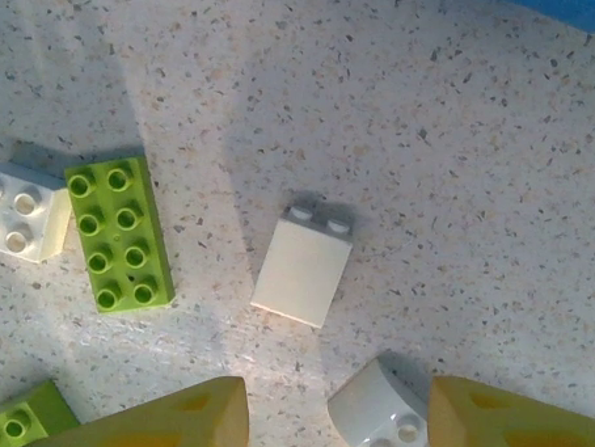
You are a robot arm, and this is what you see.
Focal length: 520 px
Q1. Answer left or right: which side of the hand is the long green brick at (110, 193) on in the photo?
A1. Left.

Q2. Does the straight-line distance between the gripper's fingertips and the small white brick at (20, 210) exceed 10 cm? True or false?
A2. True.

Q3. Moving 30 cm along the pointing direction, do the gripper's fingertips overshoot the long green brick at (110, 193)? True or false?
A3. True.

